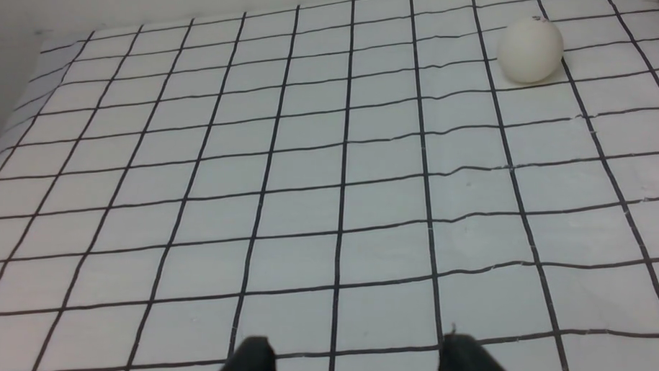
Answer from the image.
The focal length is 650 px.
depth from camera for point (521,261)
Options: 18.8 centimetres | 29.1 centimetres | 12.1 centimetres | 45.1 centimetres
29.1 centimetres
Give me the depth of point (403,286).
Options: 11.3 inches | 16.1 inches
11.3 inches
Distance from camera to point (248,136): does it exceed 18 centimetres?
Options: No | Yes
Yes
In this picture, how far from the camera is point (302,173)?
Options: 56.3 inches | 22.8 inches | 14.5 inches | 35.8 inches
14.5 inches
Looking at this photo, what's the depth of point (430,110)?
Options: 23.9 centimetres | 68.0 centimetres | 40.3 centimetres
40.3 centimetres
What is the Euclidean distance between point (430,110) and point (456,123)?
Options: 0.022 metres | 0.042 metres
0.022 metres
